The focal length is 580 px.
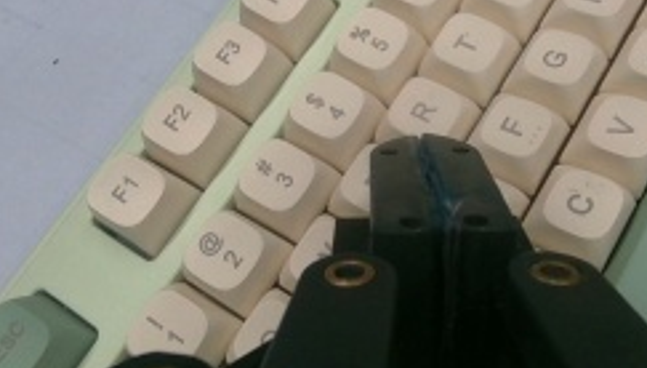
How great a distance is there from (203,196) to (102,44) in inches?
4.07

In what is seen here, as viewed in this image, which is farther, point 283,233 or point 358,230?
point 283,233

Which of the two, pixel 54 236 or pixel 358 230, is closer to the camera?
pixel 358 230

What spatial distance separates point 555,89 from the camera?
4.60 inches

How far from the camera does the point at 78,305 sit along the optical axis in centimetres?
13.0

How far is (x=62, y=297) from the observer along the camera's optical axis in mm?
132

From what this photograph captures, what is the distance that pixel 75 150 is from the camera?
192 millimetres

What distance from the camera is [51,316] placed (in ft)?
0.406

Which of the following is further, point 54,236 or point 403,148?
point 54,236

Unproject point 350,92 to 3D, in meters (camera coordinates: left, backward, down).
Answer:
(-0.006, -0.127, -0.020)

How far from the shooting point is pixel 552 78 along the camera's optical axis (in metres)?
0.118

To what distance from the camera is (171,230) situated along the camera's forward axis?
5.12 inches

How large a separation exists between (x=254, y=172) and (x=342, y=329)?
0.062 meters

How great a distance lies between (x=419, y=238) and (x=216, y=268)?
0.165ft

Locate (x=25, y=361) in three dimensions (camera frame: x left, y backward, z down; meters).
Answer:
(0.058, -0.118, 0.035)

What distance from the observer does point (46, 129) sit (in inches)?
7.87

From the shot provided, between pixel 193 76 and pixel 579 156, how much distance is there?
92 mm

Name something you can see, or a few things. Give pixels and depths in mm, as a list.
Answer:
- keyboard [224, 52]: 137 mm
